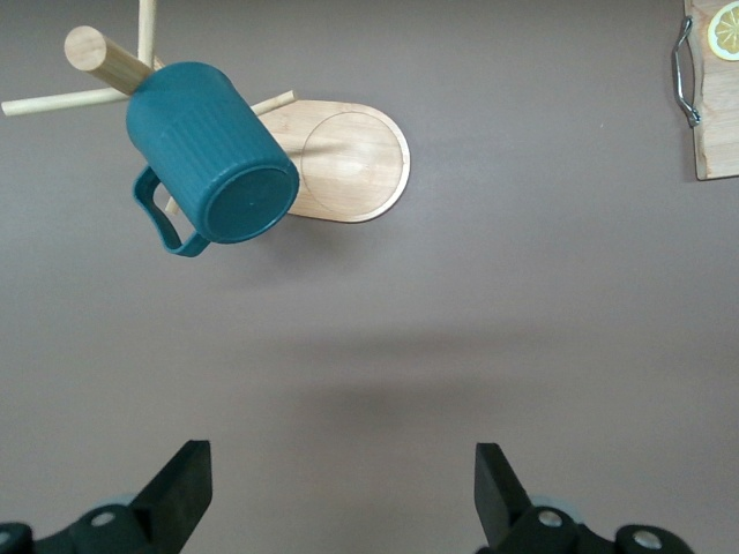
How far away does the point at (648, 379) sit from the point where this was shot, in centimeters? 52.9
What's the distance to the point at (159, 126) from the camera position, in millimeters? 275
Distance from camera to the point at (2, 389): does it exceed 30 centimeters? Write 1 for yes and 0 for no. 1
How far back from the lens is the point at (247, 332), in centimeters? 55.5
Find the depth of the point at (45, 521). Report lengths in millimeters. 594
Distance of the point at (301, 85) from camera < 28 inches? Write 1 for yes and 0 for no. 1
